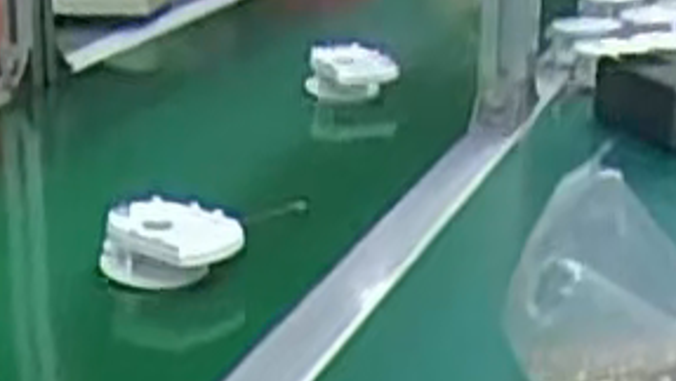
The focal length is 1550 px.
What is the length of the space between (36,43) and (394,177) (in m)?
0.419

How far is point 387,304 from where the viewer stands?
0.882 meters

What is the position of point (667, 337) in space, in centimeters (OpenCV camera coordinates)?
(15.0, 6.7, 71.8)

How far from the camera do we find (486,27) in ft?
6.243

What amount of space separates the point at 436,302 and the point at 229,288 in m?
0.156

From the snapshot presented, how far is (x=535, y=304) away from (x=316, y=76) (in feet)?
3.147

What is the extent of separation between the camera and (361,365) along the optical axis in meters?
0.820

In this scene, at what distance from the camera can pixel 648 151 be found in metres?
1.260

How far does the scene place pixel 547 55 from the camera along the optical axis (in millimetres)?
1633

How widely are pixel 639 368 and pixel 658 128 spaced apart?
673 mm

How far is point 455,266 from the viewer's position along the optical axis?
0.886m

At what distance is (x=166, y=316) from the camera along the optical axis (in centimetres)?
96.2

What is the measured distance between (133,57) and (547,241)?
1299 mm

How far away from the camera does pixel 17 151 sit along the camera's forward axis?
1.531m

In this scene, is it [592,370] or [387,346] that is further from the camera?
[387,346]

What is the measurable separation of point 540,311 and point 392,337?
199mm

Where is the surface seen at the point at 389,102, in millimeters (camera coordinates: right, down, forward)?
(50, -85, 1509)

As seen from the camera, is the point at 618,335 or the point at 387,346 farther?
the point at 387,346

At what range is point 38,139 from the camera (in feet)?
5.194

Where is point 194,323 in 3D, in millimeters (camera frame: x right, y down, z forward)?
(-90, 83, 968)
